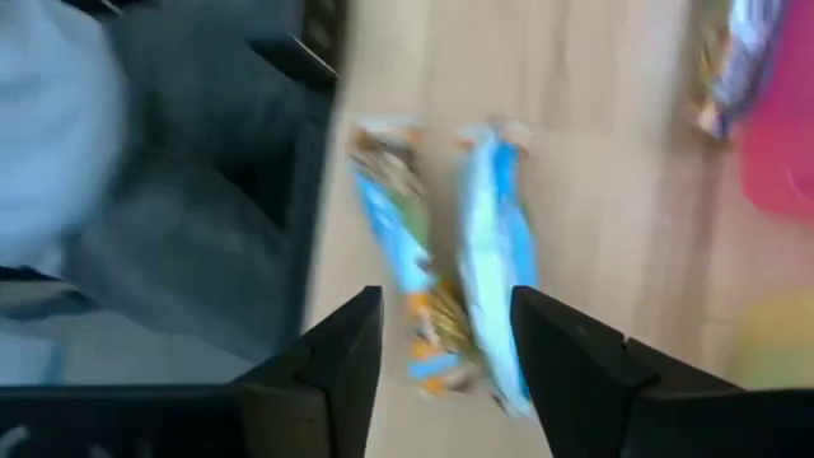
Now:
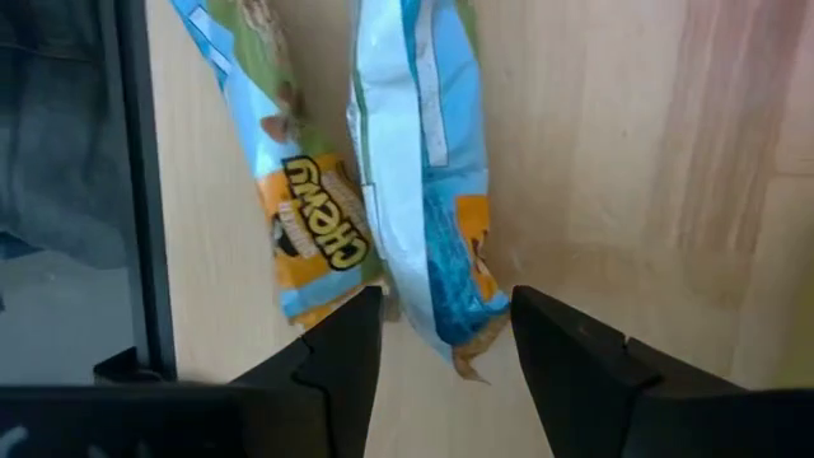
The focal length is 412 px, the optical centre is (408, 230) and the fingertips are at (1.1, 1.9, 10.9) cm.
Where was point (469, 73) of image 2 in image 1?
[530, 245]
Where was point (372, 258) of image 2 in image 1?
[471, 348]
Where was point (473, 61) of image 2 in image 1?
[531, 238]
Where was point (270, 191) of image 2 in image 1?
[416, 301]
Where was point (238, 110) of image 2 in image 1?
[399, 254]
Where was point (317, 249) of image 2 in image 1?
[439, 338]
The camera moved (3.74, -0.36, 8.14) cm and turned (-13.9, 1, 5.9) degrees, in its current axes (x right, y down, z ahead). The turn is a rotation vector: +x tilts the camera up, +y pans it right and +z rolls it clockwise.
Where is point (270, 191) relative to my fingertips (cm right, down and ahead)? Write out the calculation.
Match in image 1: (416, 301)
Lens distortion: small
Without the rotation = (416, 301) rotated by (13.9, -1, -5.9) degrees = (411, 200)
Parallax in x = 411 - 270 = 141 px
Pixels from centre = 411 - 408 = 3 px
Depth = (focal length * move right - pixels from centre * move ahead) / parallax = (412 * 3.74 - 3 * 8.14) / 141 = (1540.88 - 24.42) / 141 = 1516.46 / 141 = 10.8 cm
Right of the camera = (x - centre x) * depth / focal length = (270 - 408) * 10.8 / 412 = -3.6 cm
Down from the camera = (y - centre y) * depth / focal length = (191 - 230) * 10.8 / 412 = -1.0 cm
Offset = (right, down, depth) - fingertips = (-3.6, -1.0, 10.8) - (1.1, 1.9, 10.9) = (-4.7, -2.9, -0.1) cm
Is that point where the fingertips would close? no
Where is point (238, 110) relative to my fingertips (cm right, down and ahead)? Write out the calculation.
Match in image 1: (399, 254)
Lens distortion: small
Without the rotation = (399, 254) rotated by (13.9, -1, -5.9) degrees = (389, 155)
Parallax in x = 389 - 238 = 151 px
Pixels from centre = 389 - 408 = -19 px
Depth = (focal length * move right - pixels from centre * move ahead) / parallax = (412 * 3.74 - (-19) * 8.14) / 151 = (1540.88 - (-154.66)) / 151 = 1695.54 / 151 = 11.2 cm
Right of the camera = (x - centre x) * depth / focal length = (238 - 408) * 11.2 / 412 = -4.6 cm
Down from the camera = (y - centre y) * depth / focal length = (110 - 230) * 11.2 / 412 = -3.3 cm
Offset = (right, down, depth) - fingertips = (-4.6, -3.3, 11.2) - (1.1, 1.9, 10.9) = (-5.7, -5.2, 0.3) cm
Is that point where the fingertips would close? no
